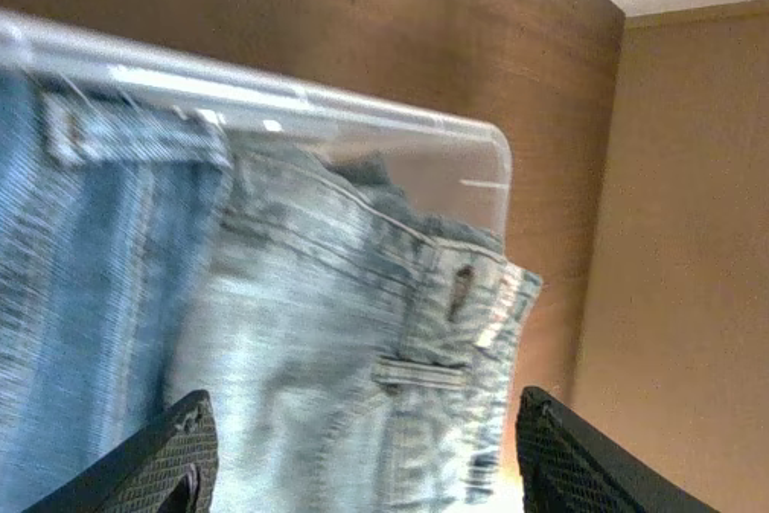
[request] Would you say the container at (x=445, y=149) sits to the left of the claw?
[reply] no
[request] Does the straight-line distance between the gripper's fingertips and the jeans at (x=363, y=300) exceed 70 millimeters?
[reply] yes
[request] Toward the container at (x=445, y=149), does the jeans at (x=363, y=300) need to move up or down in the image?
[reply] up
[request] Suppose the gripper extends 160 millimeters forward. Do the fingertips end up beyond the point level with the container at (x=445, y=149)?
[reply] no
